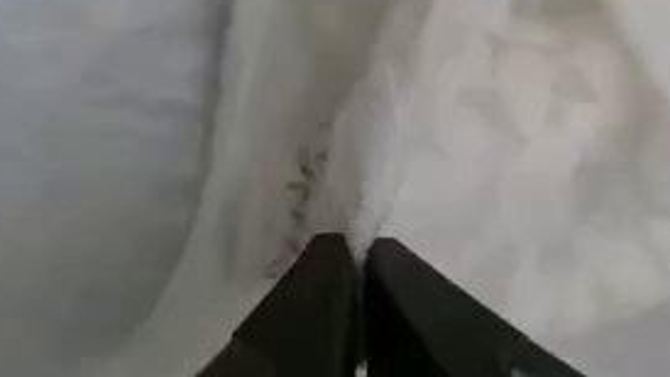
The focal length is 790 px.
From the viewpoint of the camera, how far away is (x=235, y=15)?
0.163 m

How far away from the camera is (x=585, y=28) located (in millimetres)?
187

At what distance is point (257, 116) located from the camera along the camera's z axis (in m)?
0.163

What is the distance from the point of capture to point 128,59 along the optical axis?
153mm

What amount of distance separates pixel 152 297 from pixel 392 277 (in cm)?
8.1

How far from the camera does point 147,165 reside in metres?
0.155

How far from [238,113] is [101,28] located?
33 mm

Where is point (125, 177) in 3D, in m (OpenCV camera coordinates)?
(-0.041, -0.002, 0.153)

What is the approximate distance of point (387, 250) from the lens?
10.1 cm

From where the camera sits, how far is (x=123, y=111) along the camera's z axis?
0.153 m

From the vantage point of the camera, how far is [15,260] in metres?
0.145

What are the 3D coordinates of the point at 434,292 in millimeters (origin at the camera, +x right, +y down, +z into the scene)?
(11, 11, 88)

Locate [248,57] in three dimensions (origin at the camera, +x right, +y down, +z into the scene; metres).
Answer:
(-0.018, -0.028, 0.164)

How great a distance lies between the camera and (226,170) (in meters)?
0.162

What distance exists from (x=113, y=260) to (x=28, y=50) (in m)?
0.043
